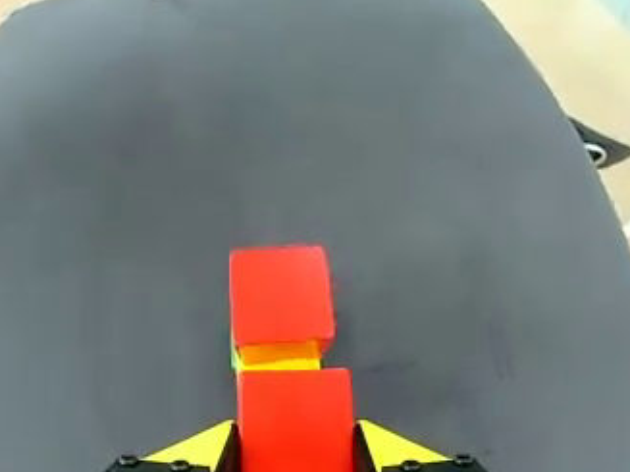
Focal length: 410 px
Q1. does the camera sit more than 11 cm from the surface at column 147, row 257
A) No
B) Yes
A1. B

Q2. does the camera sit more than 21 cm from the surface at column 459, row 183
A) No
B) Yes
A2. B

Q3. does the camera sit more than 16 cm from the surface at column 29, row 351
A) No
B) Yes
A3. B

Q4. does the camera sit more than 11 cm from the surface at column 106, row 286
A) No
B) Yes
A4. B

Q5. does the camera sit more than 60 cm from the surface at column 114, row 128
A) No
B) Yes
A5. A

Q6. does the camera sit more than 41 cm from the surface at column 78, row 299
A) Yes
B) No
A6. B

